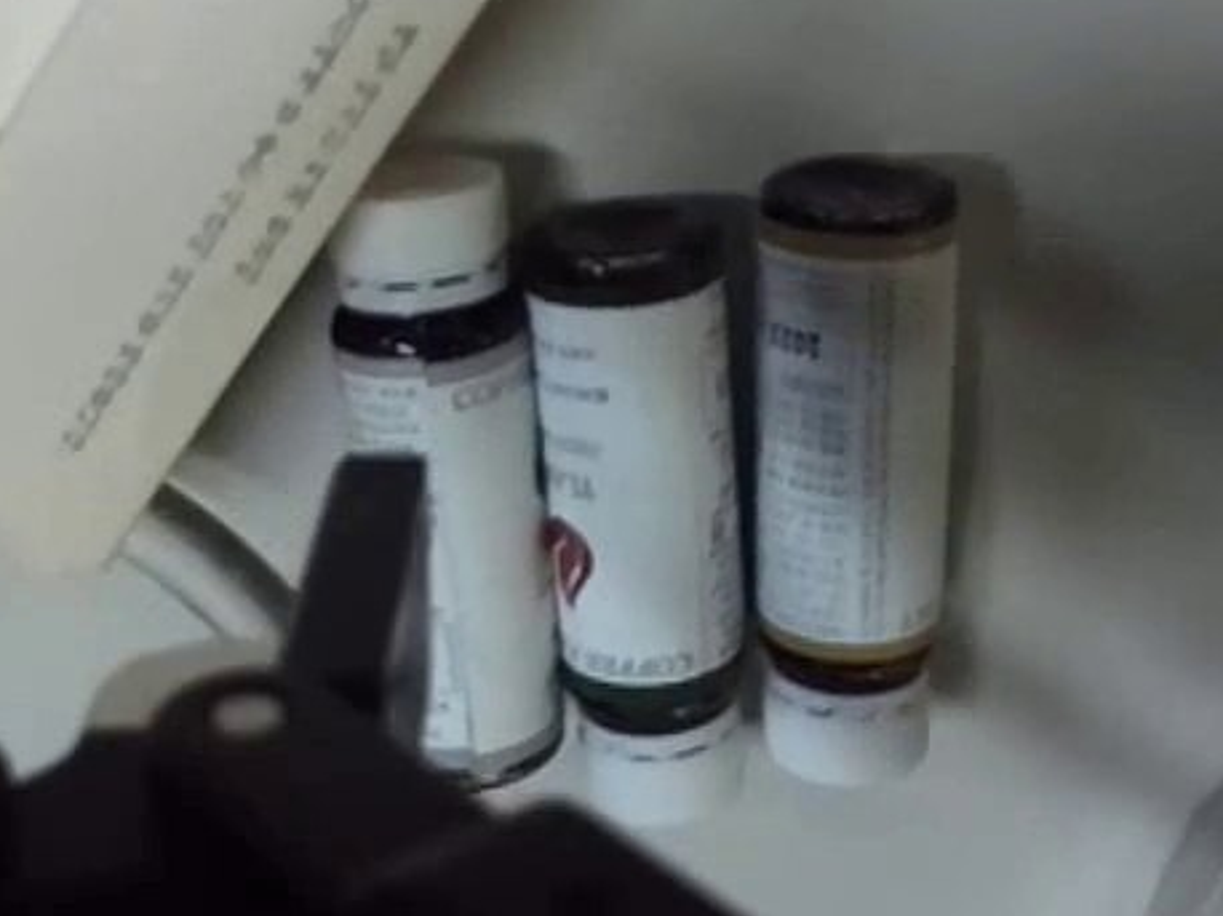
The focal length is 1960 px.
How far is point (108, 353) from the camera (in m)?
0.216
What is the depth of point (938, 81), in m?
0.242
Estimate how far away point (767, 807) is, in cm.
27.9
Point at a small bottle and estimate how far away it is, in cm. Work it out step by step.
Pixel: (618, 257)
Edge pixels: (552, 517), (739, 506)
Span in pixels = sqrt((739 - 552)^2 + (517 - 506)^2) = 187 px
Physical span ≈ 2.3 cm
Depth = focal length * physical span / span in pixels = 1960 * 2.3 / 187 = 24.1 cm
